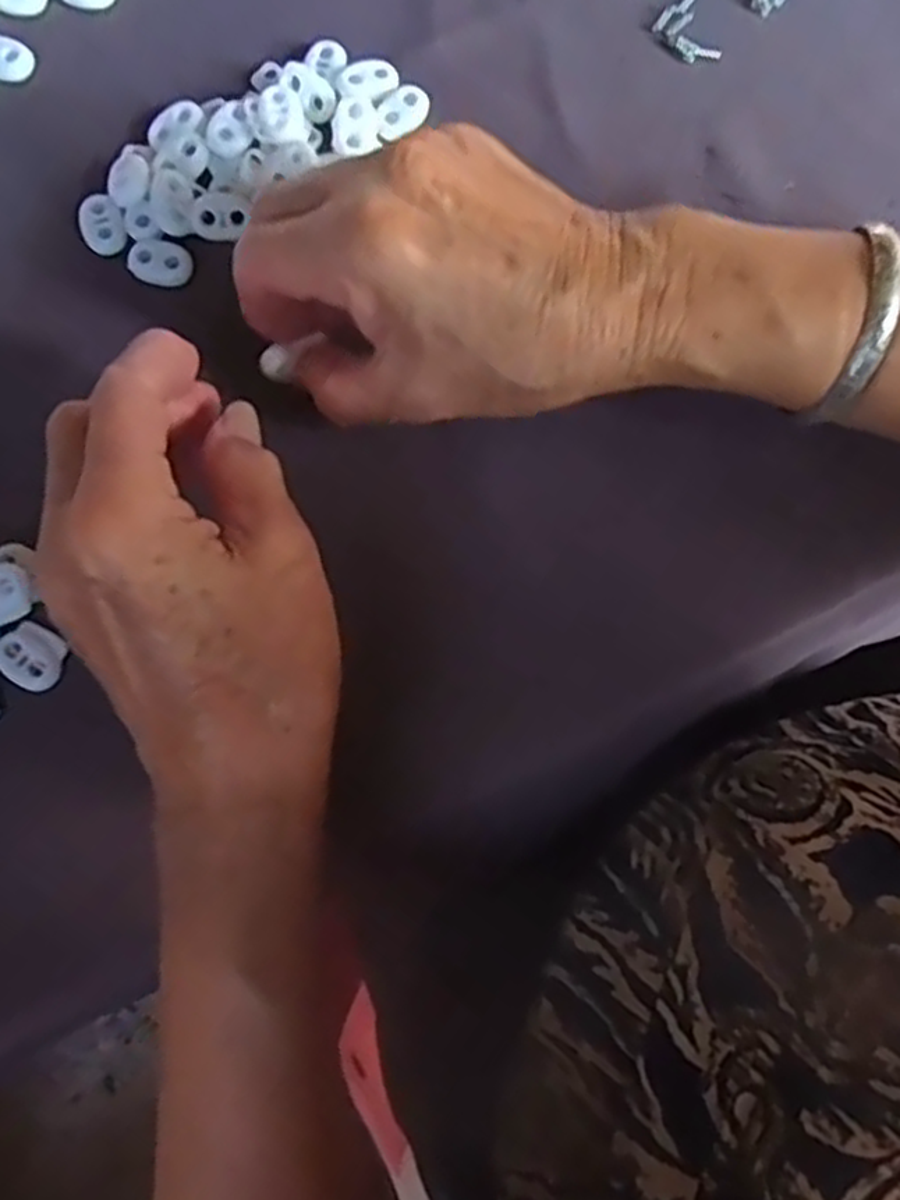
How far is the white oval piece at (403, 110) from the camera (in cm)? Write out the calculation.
Opposite edges: (401, 85), (401, 138)
Real size ≈ 1.9 cm
Size in the image = 138 - 85 = 53 px
Focal length ≈ 910 px
Distance = focal length · real size / size in the image = 910 · 1.9 / 53 = 32.6 cm
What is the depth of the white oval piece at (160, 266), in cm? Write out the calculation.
Opposite edges: (126, 263), (193, 263)
Real size ≈ 2.4 cm
Size in the image = 193 - 126 = 67 px
Distance = focal length · real size / size in the image = 910 · 2.4 / 67 = 32.6 cm
